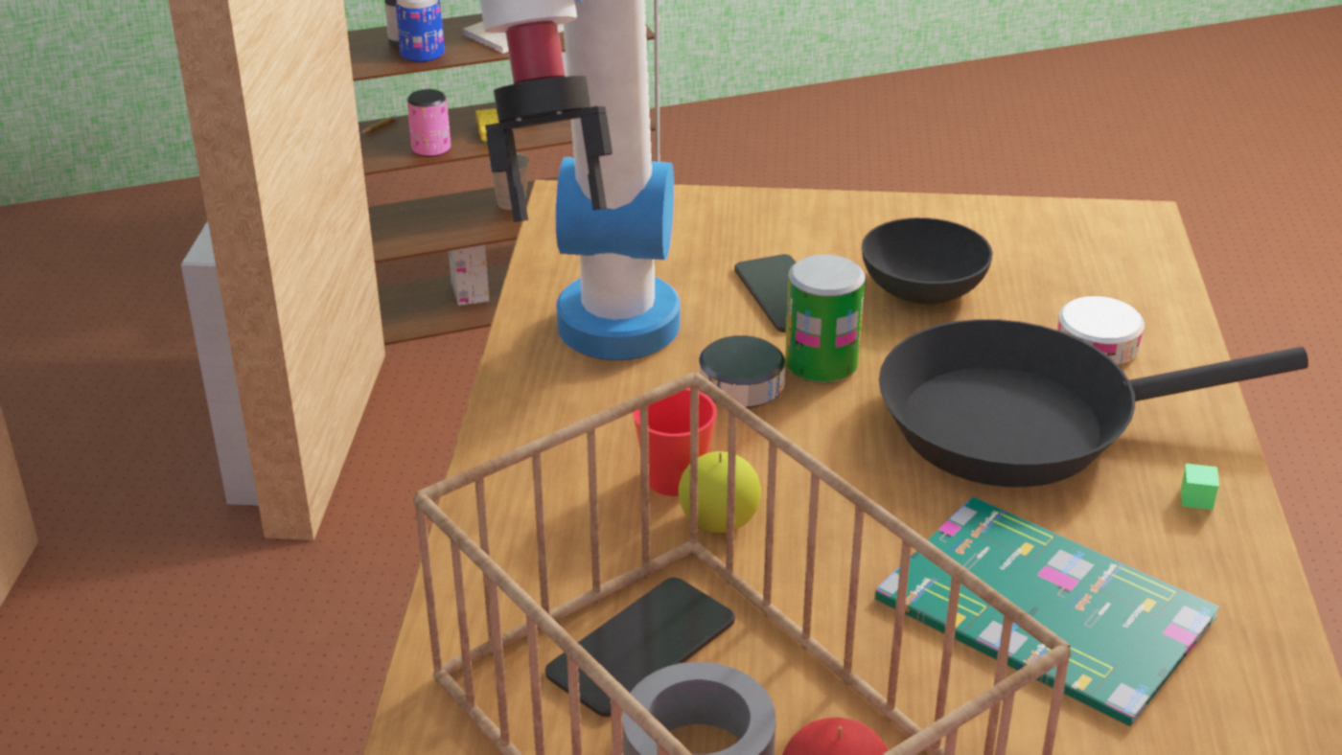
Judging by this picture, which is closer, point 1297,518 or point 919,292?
point 919,292

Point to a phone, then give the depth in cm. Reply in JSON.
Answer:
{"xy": [646, 639], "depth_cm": 138.3}

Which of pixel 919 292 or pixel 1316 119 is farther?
pixel 1316 119

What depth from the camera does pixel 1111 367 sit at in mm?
1644

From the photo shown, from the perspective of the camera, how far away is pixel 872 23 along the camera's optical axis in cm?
437.3

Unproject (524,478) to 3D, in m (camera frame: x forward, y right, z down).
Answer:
(1.571, -0.135, 0.093)

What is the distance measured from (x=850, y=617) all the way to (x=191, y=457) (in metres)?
2.06

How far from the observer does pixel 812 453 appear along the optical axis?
63.03 inches

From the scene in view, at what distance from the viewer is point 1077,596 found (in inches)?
55.94

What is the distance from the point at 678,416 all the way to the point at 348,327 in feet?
5.33

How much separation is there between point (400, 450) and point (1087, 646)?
1.94m

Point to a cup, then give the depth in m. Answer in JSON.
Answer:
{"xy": [675, 446], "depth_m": 1.505}

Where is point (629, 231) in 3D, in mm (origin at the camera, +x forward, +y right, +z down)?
(1656, -41, -142)

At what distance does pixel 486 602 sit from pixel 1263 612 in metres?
0.65

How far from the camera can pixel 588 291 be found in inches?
68.02

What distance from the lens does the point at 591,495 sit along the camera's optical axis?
136.6 centimetres

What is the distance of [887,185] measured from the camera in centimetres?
395.6

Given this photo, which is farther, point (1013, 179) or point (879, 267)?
point (1013, 179)

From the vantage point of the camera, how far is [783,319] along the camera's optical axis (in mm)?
1778
